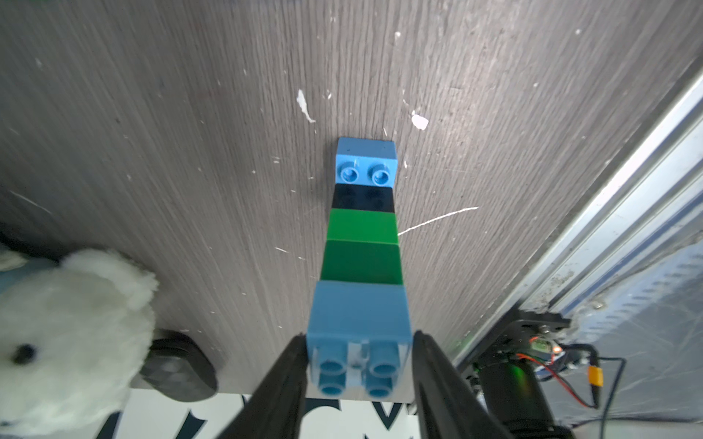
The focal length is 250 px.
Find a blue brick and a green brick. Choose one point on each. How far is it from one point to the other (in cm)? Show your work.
Blue brick: at (367, 159), depth ≈ 12.3 cm
Green brick: at (364, 226), depth ≈ 11.2 cm
Gap across the image ≈ 3.1 cm
Depth gap = 12.3 − 11.2 = 1.1 cm
Straight-line distance = √(gap across the image² + depth gap²) = √(3.1² + 1.1²) = 3.3 cm
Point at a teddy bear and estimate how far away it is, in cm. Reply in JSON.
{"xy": [77, 314], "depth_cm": 17.9}
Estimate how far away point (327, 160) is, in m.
0.146
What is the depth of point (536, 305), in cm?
23.5
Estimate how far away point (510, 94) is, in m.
0.122
